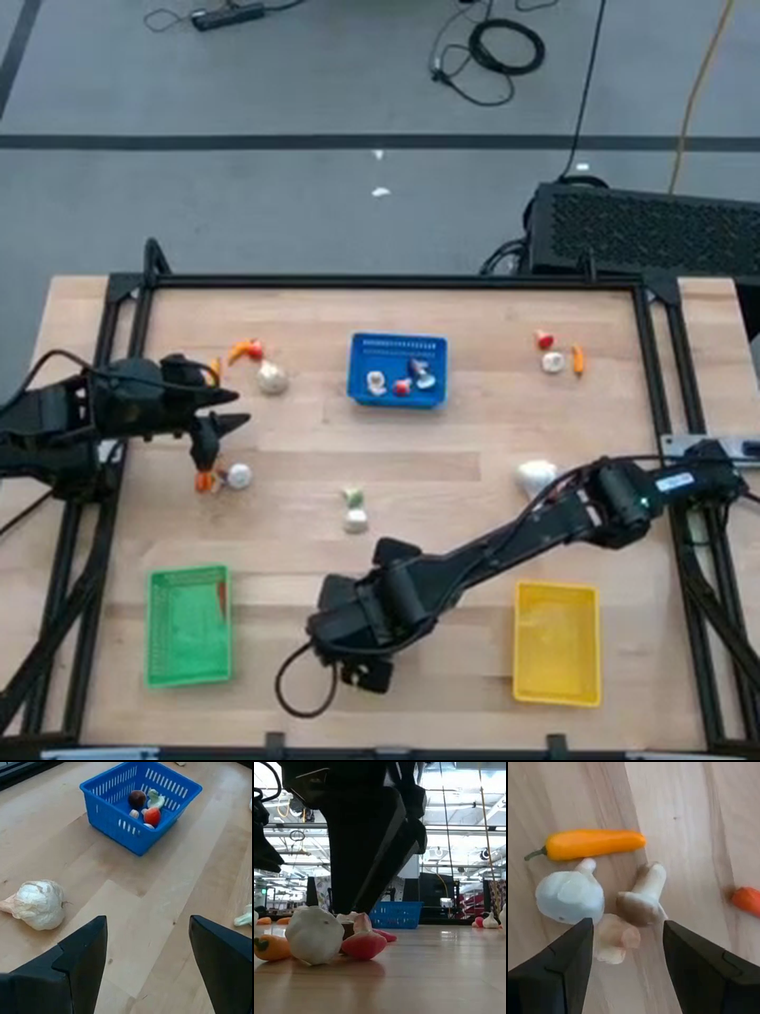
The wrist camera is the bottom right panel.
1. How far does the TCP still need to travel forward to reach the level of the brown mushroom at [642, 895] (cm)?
The brown mushroom at [642, 895] is 1.3 cm ahead.
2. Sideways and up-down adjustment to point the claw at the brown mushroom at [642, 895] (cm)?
About 0.6 cm to the right and 1.1 cm up.
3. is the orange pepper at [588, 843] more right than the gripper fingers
no
